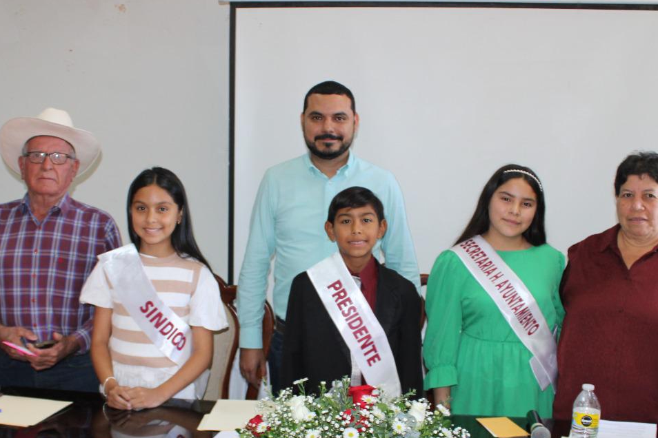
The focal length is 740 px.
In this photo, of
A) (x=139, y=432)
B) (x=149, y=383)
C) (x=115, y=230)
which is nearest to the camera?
(x=139, y=432)

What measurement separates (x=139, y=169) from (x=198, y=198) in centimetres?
37

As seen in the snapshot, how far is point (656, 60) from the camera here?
11.4 feet

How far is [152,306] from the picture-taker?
220 centimetres

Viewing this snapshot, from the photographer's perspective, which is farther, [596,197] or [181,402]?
[596,197]

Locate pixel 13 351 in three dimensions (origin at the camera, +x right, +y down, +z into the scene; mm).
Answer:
(-1011, 426, 2324)

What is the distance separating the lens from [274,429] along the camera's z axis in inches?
58.1

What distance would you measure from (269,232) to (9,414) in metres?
1.25

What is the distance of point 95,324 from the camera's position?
2267mm

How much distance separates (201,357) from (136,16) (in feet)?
7.70

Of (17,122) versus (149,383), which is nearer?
(149,383)

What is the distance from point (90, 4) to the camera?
12.9 feet

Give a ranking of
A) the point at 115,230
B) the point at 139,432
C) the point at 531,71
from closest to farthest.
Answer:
1. the point at 139,432
2. the point at 115,230
3. the point at 531,71

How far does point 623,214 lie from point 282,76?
6.26 feet

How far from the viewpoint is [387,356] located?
2.22 meters

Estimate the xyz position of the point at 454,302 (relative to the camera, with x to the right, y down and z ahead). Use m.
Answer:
(0.39, 0.26, 2.30)

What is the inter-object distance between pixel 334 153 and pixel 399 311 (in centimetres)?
81

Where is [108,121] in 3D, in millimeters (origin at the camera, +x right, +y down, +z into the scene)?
(-1182, -520, 3964)

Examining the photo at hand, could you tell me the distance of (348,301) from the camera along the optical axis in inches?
88.2

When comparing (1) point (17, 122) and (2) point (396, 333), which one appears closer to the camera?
(2) point (396, 333)

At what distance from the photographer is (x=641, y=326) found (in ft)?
6.76

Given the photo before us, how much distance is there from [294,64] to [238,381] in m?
1.58

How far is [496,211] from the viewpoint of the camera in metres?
2.34
